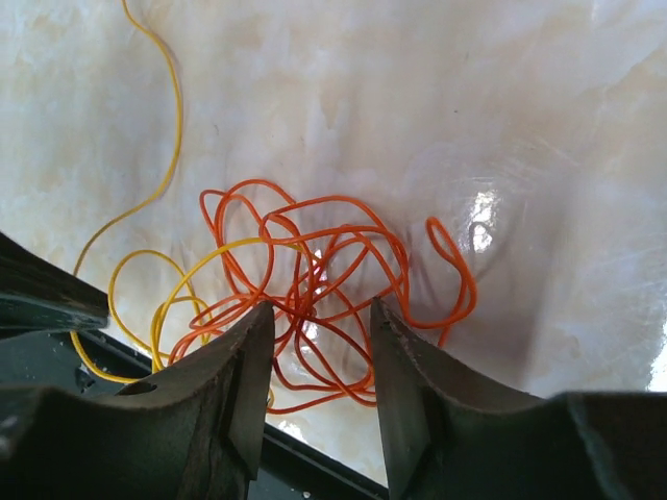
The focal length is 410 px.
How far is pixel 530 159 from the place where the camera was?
12.5 centimetres

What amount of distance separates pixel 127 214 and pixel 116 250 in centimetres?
2.4

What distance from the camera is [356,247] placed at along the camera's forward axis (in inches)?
6.13

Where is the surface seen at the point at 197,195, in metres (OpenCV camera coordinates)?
(-0.066, -0.028, 0.197)

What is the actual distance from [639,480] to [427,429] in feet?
0.12

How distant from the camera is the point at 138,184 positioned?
219 mm

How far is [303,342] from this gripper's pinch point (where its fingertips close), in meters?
0.03

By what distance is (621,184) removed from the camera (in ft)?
0.37

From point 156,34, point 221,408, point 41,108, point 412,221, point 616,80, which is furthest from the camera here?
point 41,108

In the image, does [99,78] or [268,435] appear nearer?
[268,435]

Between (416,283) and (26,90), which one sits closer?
(416,283)

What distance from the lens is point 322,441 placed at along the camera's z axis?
169 mm

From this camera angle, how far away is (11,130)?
284 mm

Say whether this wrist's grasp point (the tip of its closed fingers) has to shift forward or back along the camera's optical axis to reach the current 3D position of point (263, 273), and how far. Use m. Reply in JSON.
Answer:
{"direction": "forward", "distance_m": 0.030}

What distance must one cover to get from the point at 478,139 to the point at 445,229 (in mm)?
31

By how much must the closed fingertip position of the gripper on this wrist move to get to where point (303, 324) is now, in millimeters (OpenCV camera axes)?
(-9, 9, 21)

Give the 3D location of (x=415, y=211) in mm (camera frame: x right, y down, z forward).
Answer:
(29, -15, 144)

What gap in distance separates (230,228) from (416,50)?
0.351 feet

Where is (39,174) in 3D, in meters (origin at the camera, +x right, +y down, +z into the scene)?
(-0.196, -0.053, 0.269)

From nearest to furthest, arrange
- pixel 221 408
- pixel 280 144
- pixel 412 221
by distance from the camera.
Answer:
pixel 221 408
pixel 412 221
pixel 280 144

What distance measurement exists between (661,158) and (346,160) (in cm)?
9.7

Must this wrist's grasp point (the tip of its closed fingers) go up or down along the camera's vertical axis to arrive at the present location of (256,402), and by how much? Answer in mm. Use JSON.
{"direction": "down", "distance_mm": 17}

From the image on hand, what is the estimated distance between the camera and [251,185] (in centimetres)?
18.0

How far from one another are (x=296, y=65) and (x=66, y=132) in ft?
0.57

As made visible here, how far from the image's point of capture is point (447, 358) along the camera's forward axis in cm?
9.2

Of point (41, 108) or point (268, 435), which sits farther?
point (41, 108)

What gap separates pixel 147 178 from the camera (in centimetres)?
21.5
